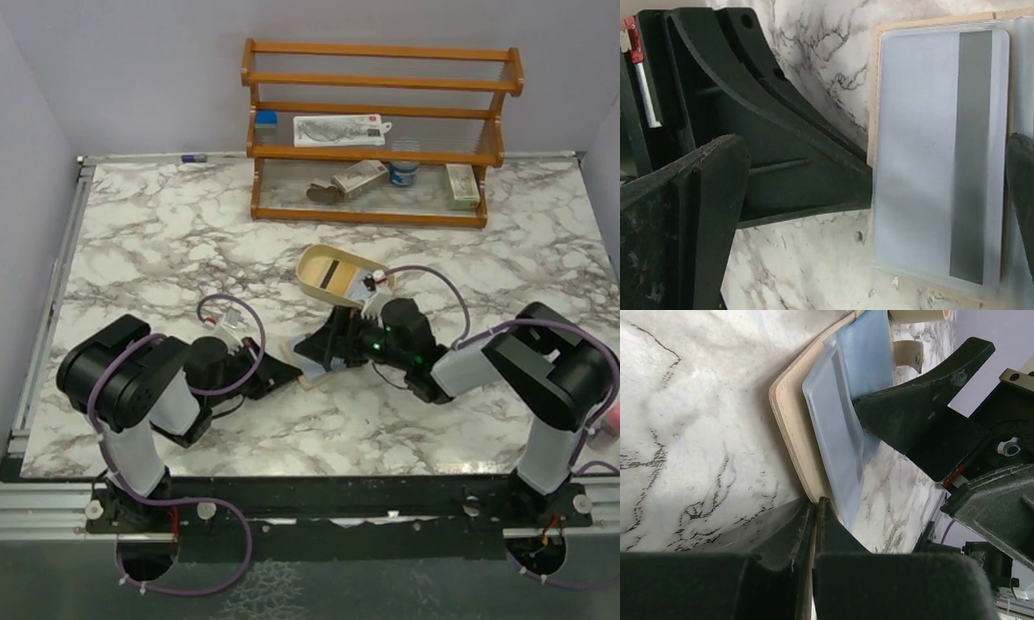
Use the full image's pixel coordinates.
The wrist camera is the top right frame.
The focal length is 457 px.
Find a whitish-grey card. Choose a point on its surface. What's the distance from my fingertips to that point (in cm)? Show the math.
Where the fingertips would meet: at (874, 145), depth: about 14.9 cm
Whitish-grey card: at (947, 158), depth: about 16.3 cm
Ahead = object depth - fingertip depth = 16.3 - 14.9 = 1.4 cm
Right of the fingertips: about 2.6 cm
Down from the fingertips: about 0.7 cm
Distance = sqrt(ahead^2 + right^2 + down^2) = sqrt(1.4^2 + 2.6^2 + 0.7^2) = 3.0 cm
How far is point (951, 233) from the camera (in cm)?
16.1
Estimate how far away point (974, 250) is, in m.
0.155
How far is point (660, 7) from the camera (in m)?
0.217
